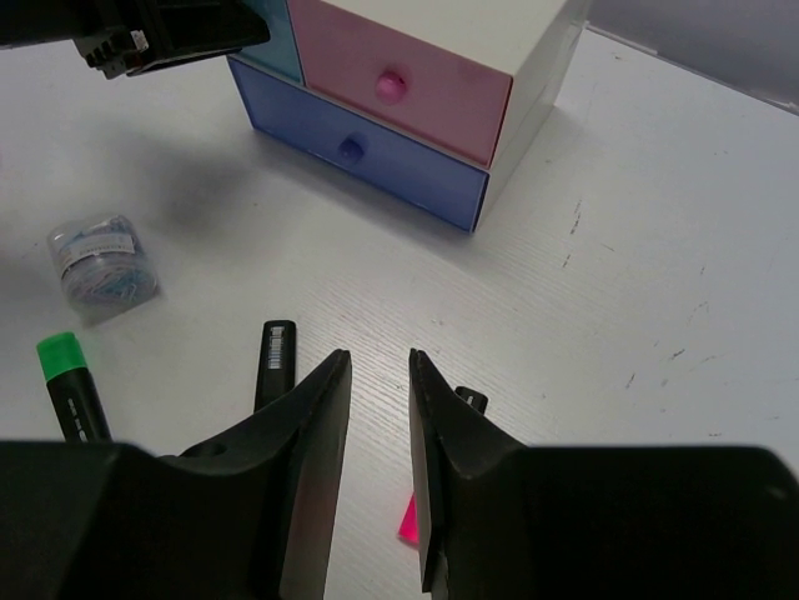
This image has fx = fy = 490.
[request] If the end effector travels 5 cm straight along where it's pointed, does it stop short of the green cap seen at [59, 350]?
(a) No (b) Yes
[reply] (b) Yes
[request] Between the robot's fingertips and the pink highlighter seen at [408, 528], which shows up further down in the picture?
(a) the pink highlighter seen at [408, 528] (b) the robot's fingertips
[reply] (a) the pink highlighter seen at [408, 528]
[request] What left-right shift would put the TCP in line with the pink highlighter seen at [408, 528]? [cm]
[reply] right 1.2 cm
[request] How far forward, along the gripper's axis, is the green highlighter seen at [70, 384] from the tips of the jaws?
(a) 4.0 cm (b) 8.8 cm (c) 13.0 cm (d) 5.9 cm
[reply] (b) 8.8 cm
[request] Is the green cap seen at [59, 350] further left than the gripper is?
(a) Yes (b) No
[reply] (a) Yes
